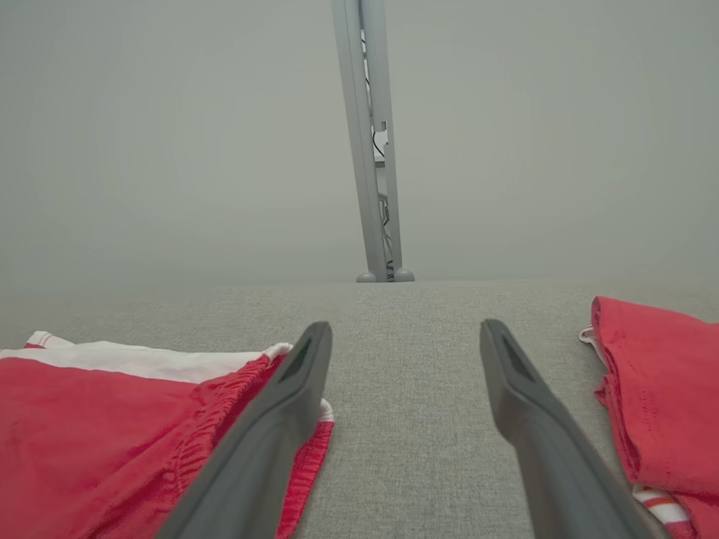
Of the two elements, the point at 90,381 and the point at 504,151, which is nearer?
the point at 90,381

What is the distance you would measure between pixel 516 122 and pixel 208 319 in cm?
53.0

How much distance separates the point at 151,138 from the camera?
0.698m

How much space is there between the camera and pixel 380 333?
319mm

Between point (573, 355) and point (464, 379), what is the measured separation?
0.087m

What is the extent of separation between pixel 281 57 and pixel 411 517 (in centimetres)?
64.8

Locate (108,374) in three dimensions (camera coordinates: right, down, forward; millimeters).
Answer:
(-182, 77, 282)

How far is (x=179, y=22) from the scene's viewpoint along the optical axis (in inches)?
24.38

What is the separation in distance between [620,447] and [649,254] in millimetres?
595

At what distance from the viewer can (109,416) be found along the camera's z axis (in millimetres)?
243

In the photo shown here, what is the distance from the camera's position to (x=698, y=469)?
5.74 inches

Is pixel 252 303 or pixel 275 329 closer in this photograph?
pixel 275 329

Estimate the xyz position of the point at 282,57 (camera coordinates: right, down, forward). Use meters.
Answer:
(-0.117, -0.328, 0.613)

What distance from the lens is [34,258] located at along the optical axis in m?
0.840

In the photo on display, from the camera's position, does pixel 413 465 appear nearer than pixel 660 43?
Yes

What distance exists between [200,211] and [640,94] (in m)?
0.765

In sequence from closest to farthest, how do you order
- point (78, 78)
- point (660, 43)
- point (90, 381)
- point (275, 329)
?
point (90, 381)
point (275, 329)
point (660, 43)
point (78, 78)

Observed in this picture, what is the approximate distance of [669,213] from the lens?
1.905ft

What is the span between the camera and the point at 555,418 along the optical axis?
0.071m

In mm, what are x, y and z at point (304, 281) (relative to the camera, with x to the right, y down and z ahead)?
(-108, 25, 755)

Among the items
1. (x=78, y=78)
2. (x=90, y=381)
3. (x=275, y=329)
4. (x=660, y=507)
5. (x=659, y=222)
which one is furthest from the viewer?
(x=78, y=78)

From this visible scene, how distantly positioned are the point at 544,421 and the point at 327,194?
0.638m

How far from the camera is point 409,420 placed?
0.732 ft
